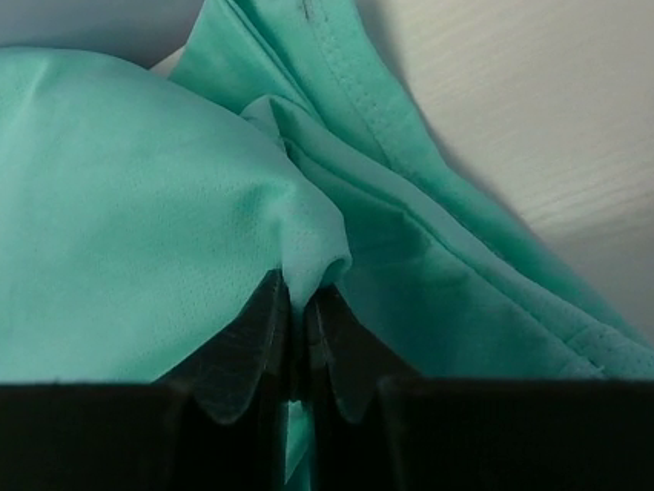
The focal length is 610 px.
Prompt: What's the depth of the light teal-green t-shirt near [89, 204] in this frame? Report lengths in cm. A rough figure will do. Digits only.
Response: 18

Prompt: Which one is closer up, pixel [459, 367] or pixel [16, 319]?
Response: pixel [459, 367]

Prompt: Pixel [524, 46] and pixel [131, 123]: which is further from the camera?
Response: pixel [131, 123]

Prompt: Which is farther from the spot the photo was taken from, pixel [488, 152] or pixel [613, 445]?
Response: pixel [488, 152]

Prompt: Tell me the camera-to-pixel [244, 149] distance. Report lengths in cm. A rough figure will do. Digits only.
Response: 16

